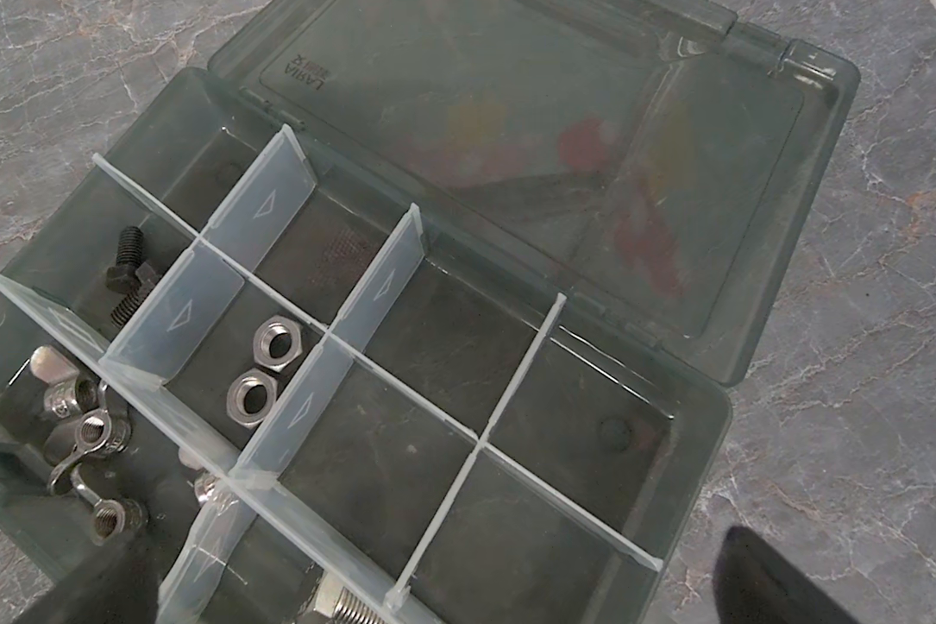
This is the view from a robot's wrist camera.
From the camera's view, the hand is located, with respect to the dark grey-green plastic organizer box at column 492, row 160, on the left.
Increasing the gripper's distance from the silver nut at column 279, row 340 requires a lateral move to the right.
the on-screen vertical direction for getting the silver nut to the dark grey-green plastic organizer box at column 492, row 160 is up
